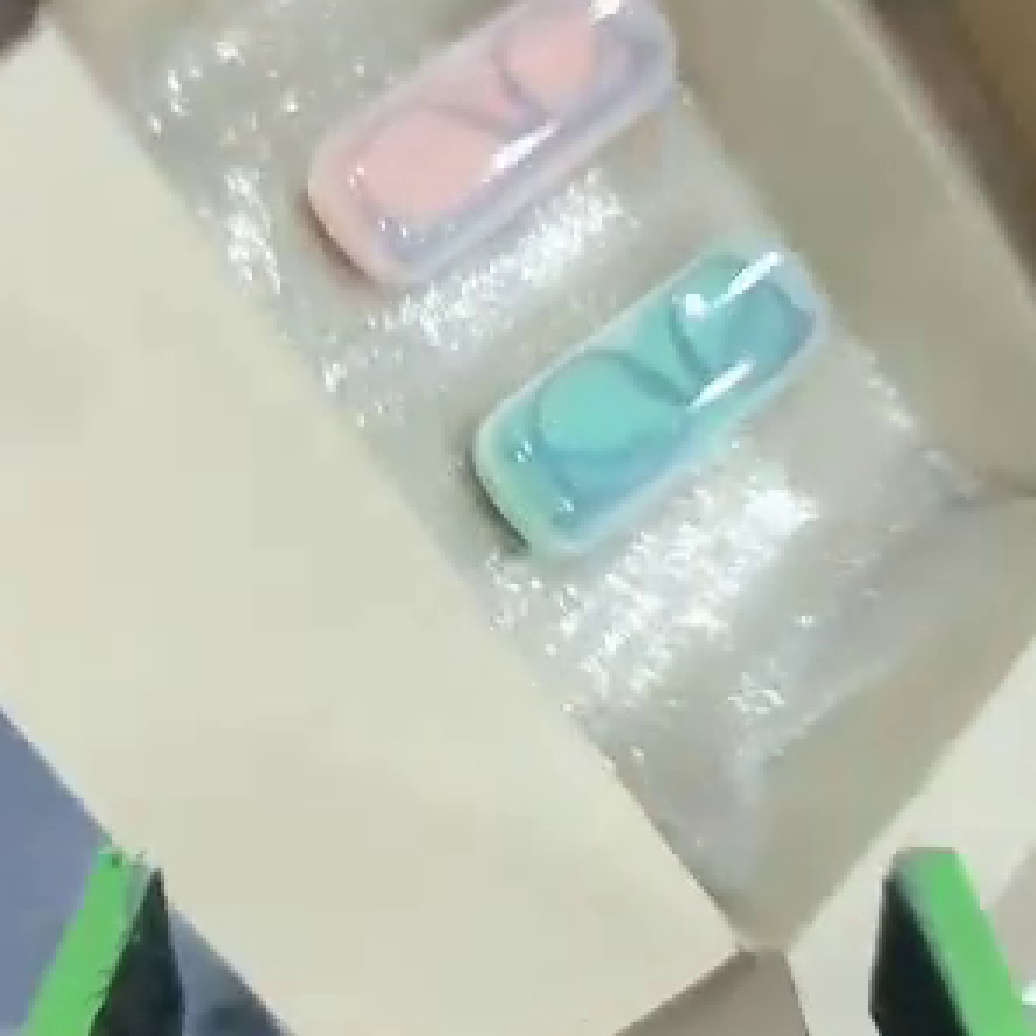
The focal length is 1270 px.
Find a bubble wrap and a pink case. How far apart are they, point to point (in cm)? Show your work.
Bubble wrap: pixel (705, 638), depth ≈ 49.6 cm
Pink case: pixel (502, 113), depth ≈ 46.8 cm
Difference in the image plane ≈ 21.8 cm
Depth difference = 49.6 - 46.8 = 2.8 cm
Distance = √(difference in the image plane² + depth difference²) = √(21.8² + 2.8²) = 22.0 cm
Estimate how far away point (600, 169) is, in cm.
49.3
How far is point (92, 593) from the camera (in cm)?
33.4
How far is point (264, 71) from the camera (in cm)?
43.8
